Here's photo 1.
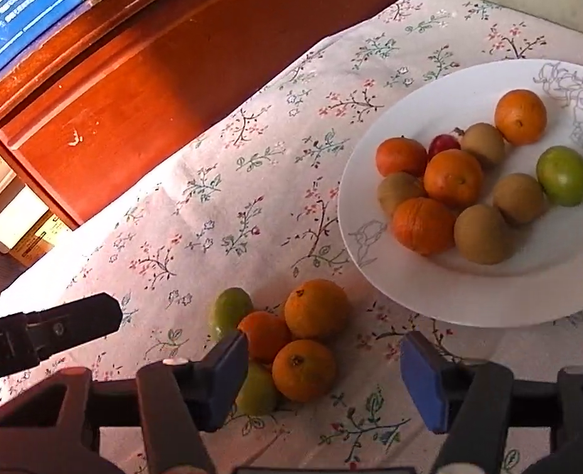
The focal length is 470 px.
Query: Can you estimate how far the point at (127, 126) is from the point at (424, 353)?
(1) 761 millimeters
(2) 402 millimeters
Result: 2
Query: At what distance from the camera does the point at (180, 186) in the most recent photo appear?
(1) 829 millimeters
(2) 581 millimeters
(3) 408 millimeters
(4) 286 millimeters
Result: 3
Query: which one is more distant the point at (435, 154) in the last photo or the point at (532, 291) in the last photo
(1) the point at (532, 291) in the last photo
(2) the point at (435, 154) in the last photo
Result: 2
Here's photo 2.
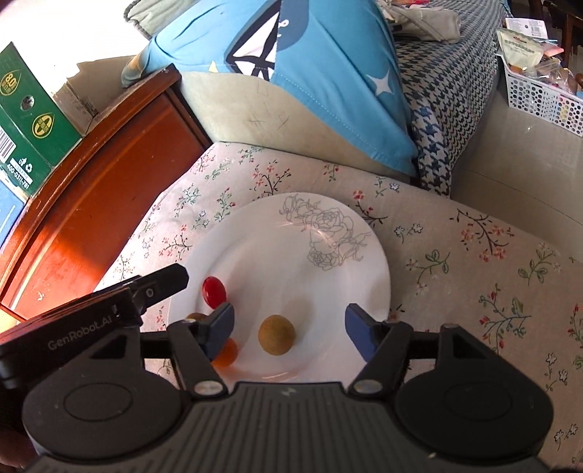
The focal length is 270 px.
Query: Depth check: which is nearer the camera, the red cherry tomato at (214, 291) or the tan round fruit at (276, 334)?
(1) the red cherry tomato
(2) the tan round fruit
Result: 2
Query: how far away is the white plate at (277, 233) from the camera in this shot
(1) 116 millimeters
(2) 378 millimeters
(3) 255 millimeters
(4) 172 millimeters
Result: 3
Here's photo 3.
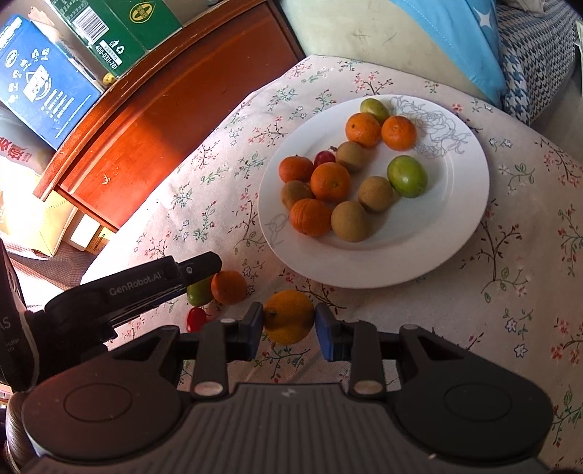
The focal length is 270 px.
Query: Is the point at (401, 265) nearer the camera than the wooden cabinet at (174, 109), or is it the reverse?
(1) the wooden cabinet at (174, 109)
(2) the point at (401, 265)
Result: 2
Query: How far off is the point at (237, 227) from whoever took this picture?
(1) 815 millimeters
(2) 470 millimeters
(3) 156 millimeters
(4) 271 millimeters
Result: 4
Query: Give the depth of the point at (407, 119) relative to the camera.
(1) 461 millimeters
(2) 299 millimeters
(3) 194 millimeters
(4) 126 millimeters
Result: 3
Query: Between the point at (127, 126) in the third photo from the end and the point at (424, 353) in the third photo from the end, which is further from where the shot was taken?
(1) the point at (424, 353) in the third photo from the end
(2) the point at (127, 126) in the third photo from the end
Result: 2
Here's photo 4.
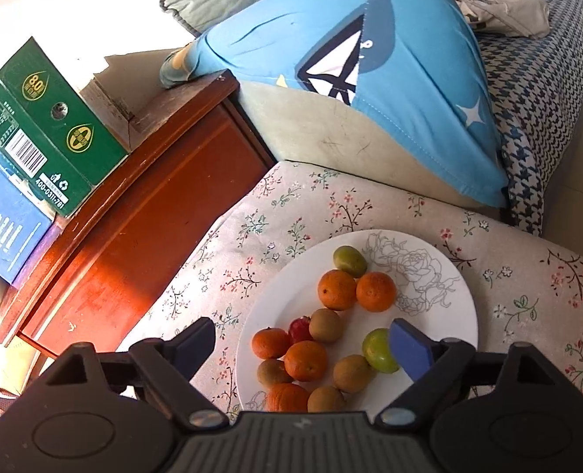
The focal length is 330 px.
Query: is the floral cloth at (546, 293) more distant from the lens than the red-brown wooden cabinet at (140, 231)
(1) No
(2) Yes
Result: 1
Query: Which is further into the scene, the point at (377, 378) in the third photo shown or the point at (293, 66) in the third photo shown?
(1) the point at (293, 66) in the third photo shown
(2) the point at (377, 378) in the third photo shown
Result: 1
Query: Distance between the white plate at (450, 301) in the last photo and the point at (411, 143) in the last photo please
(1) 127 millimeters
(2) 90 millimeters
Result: 1
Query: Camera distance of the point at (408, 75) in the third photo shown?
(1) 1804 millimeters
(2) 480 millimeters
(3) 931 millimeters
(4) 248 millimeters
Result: 4
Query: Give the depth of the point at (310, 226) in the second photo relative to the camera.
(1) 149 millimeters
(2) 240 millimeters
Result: 2
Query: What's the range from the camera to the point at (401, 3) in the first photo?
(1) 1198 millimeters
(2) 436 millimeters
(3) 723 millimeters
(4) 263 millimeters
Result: 2
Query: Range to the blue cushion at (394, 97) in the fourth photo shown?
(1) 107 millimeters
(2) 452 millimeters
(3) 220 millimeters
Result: 3
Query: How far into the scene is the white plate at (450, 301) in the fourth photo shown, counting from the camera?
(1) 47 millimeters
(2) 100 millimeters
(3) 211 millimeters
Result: 3
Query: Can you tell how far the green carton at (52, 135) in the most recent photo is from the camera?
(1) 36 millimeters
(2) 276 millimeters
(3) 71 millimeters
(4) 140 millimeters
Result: 2
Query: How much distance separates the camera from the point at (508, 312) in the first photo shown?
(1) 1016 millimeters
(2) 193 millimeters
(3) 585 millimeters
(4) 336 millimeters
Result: 2
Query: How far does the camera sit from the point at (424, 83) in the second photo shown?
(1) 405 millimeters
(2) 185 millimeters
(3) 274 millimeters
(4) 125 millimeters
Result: 3
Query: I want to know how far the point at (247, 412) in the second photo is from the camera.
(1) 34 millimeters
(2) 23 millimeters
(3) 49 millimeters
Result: 3
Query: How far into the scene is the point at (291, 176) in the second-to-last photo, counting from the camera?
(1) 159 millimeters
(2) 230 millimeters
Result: 2
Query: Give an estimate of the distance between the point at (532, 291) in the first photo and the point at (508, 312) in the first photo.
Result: 16 millimeters
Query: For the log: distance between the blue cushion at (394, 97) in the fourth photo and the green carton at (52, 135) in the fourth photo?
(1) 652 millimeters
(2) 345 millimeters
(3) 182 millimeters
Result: 2
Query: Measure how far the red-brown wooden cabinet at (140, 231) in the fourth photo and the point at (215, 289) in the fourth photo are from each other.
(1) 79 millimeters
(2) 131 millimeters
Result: 2
